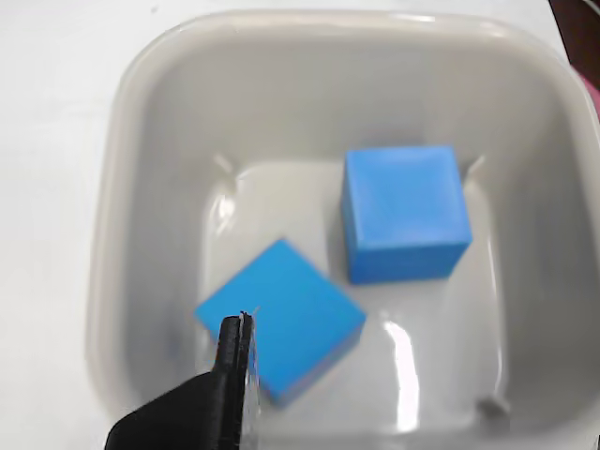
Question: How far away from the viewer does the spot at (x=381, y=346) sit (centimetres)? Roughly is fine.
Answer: Around 30 cm.

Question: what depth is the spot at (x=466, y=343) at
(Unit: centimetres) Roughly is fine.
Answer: Around 31 cm.

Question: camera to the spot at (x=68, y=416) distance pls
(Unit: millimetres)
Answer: Around 284 mm.

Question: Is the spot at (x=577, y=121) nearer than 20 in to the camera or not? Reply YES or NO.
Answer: YES.

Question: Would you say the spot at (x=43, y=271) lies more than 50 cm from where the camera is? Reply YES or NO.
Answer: NO.

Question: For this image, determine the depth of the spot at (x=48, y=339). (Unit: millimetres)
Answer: Around 300 mm.

